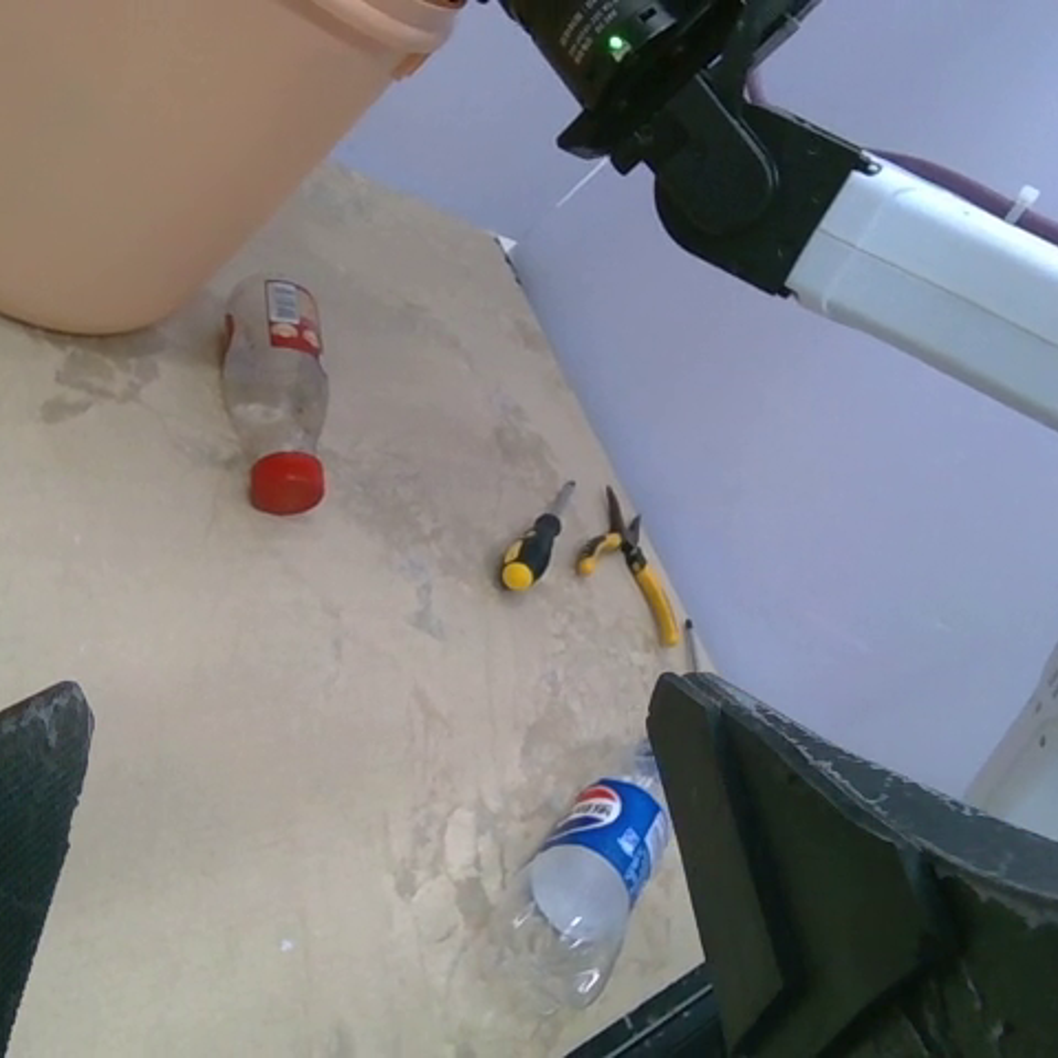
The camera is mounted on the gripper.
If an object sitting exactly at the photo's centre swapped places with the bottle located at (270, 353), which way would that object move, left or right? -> Left
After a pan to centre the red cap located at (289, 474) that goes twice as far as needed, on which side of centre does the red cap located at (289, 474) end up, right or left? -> Right
